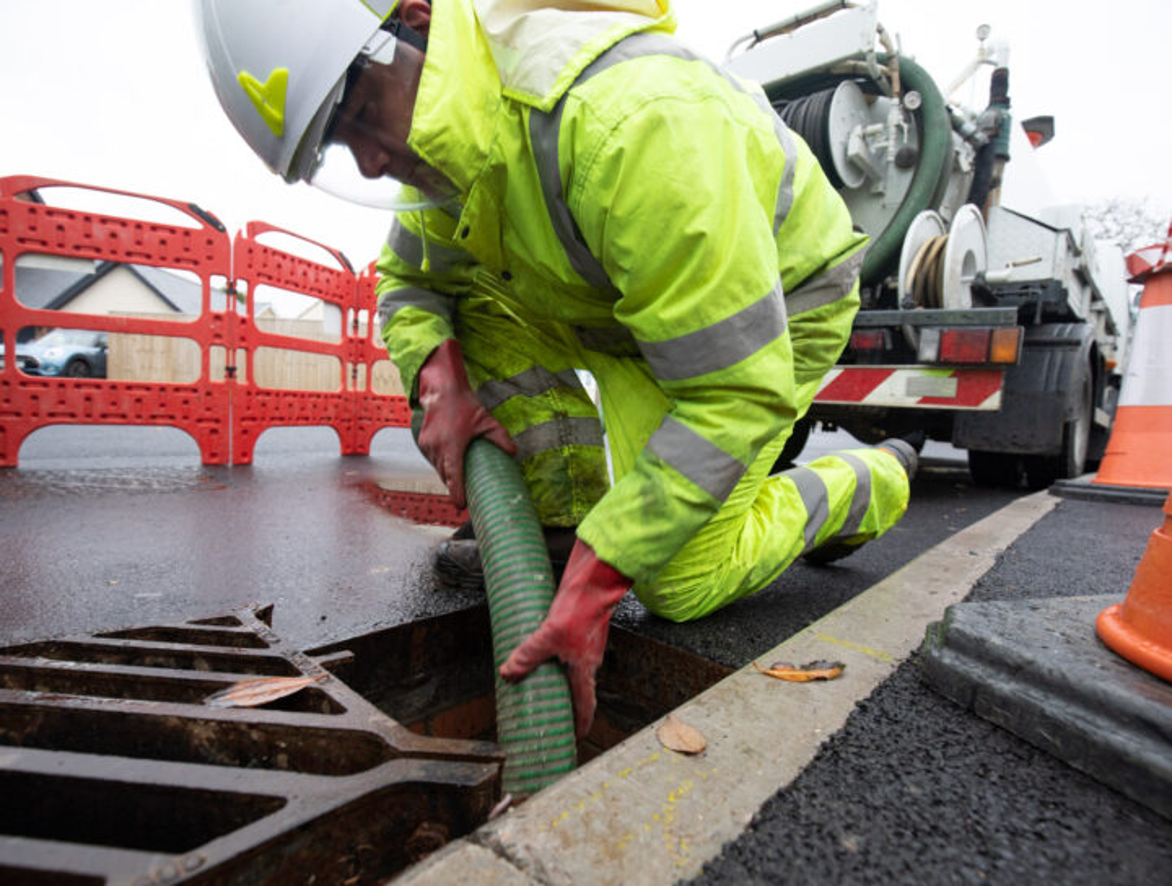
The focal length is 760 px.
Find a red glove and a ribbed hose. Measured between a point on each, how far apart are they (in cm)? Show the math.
Red glove: pixel (575, 629), depth: about 83.7 cm
Ribbed hose: pixel (516, 619), depth: about 89.0 cm
Offset in the image plane: about 7.0 cm
Depth offset = 89.0 - 83.7 = 5.3 cm
Straight-line distance = sqrt(offset in the image plane^2 + depth offset^2) = sqrt(7.0^2 + 5.3^2) = 8.8 cm
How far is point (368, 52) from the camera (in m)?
0.856
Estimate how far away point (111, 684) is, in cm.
81.7
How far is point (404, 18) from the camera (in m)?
0.863
